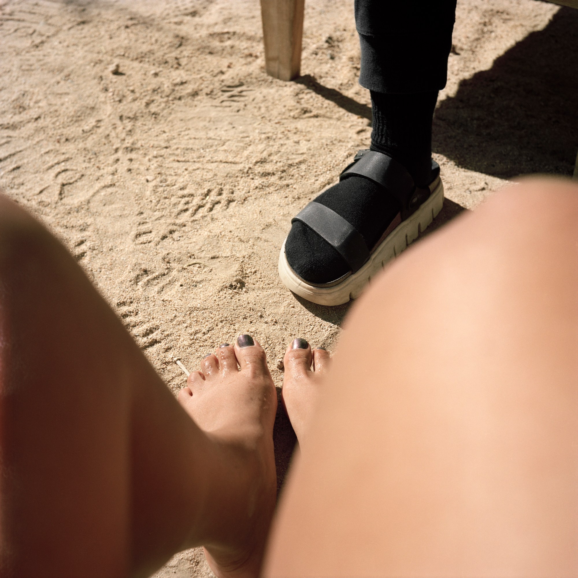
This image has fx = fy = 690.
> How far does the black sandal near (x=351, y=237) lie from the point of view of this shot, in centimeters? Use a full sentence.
Looking through the camera, the black sandal near (x=351, y=237) is about 82.8 cm away.
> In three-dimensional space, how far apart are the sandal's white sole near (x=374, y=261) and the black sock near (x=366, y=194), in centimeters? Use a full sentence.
The direct distance between the sandal's white sole near (x=374, y=261) and the black sock near (x=366, y=194) works out to 8.3 cm.
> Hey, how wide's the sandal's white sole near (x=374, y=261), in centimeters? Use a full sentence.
From the image, the width of the sandal's white sole near (x=374, y=261) is estimated at 11.8 cm.
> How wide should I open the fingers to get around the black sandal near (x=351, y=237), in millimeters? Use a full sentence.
Width-wise, the black sandal near (x=351, y=237) comes in at 123 mm.
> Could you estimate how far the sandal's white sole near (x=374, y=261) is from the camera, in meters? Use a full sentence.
The estimated depth of the sandal's white sole near (x=374, y=261) from the camera is 0.855 m.
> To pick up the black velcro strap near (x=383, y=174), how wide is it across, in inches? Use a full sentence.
For the black velcro strap near (x=383, y=174), the width is 1.4 in.
